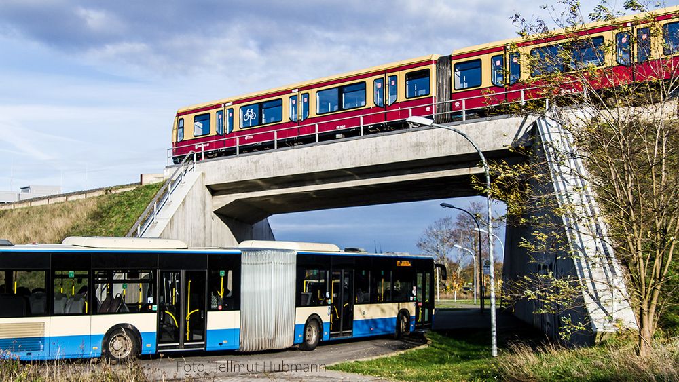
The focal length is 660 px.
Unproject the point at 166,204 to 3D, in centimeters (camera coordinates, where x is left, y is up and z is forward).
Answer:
(785, -62, 2978)

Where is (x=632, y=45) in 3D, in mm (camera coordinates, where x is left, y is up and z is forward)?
(-6334, 3156, 14172)

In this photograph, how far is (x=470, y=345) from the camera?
2212 centimetres

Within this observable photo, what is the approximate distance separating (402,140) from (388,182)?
2.54 meters

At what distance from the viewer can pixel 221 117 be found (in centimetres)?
3534

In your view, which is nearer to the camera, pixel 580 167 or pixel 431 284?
pixel 580 167

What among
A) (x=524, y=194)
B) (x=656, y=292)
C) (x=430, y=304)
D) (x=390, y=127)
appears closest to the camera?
(x=656, y=292)

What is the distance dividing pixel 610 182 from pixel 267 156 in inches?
745

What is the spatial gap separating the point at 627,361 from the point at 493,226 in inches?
246

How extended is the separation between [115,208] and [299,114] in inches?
424

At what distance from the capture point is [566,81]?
13977mm

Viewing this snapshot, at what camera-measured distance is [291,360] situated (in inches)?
688

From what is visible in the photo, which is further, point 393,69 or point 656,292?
point 393,69

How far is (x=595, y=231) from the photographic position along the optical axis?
15.8 metres

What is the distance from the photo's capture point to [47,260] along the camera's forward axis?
15.6 meters

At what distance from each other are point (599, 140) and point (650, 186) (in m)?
1.49

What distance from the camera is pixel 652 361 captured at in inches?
432

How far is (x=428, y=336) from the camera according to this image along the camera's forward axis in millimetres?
24516

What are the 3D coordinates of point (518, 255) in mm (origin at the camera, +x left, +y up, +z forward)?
(-8146, -2937, 29844)

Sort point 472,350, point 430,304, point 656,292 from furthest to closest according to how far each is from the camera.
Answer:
point 430,304, point 472,350, point 656,292

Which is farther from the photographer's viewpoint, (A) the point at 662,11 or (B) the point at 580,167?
(A) the point at 662,11

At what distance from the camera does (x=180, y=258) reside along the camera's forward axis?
57.0 feet

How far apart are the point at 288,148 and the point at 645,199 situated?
730 inches
